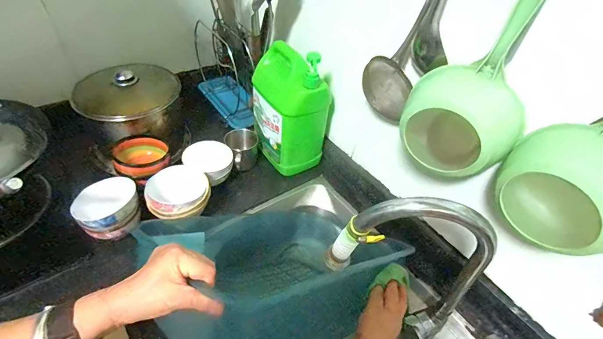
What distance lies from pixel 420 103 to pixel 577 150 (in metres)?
0.19

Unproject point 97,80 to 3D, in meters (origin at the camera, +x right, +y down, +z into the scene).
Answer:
(-0.459, -0.201, 0.732)

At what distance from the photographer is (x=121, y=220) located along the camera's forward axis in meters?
0.61

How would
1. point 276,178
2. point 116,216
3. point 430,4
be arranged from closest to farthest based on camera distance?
point 430,4, point 116,216, point 276,178

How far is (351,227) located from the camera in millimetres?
428

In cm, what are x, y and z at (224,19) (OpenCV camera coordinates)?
(-20.8, -40.4, 88.0)

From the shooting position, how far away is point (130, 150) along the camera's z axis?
0.71 m

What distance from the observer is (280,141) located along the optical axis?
75.4cm

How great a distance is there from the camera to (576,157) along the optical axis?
14.95 inches

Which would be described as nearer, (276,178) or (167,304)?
(167,304)

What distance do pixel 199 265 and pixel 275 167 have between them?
1.610 ft

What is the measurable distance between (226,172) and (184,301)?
43.7 centimetres

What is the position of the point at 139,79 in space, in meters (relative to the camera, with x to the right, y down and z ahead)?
(-0.363, -0.201, 0.732)

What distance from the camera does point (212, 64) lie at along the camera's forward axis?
100.3 centimetres

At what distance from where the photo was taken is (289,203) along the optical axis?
786 mm

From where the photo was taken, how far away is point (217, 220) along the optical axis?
700mm

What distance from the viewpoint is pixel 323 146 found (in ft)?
2.81

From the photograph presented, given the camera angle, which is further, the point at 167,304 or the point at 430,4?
the point at 430,4

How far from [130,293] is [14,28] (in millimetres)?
742

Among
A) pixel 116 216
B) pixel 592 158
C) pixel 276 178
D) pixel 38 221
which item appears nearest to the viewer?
pixel 592 158

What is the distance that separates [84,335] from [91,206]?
402 millimetres

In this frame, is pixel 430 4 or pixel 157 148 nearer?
pixel 430 4

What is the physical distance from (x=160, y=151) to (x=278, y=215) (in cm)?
30.7
